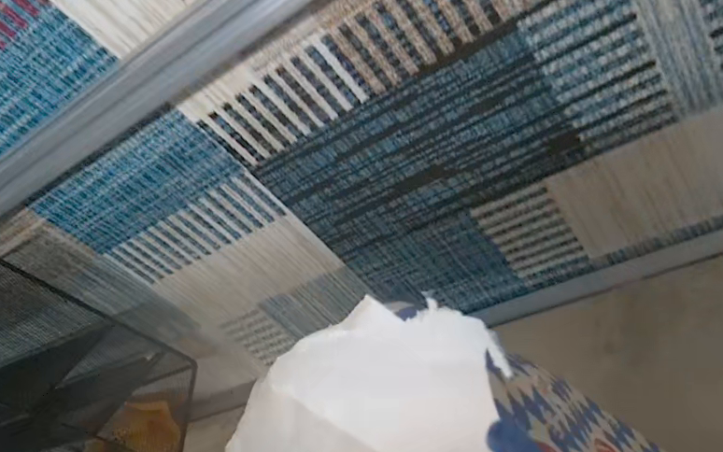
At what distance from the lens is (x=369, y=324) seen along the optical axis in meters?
0.312

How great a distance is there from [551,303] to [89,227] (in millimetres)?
463

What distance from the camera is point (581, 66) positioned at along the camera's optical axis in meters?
0.462

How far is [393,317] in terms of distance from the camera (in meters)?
0.300

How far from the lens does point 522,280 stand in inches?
24.82

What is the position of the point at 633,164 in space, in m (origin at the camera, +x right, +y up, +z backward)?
(0.222, 0.045, -0.519)

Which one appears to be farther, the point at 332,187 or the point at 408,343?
the point at 332,187

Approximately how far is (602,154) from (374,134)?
18.6 cm

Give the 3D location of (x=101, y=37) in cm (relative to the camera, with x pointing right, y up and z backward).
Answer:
(-18.9, 12.6, -46.6)

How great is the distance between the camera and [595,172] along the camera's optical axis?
1.729 ft

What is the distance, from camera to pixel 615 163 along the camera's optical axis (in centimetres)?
52.1

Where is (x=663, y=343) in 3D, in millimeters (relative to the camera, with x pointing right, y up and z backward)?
(245, -91, -507)

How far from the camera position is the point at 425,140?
52.0 cm

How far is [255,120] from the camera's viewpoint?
518 mm

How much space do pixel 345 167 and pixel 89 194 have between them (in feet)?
0.811

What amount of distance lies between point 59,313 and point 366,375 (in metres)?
0.560

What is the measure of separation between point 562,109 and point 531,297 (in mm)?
201

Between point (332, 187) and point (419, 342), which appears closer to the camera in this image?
point (419, 342)

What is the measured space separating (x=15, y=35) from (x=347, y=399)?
35.0cm

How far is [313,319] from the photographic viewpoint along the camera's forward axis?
28.12 inches

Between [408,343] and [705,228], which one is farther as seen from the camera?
[705,228]
